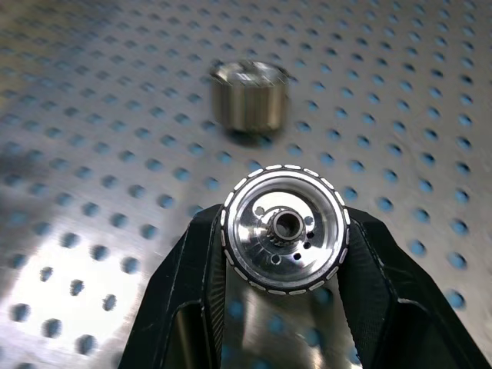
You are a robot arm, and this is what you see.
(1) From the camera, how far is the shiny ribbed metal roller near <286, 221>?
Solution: 8.7 cm
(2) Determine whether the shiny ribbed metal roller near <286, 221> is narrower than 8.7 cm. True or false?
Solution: true
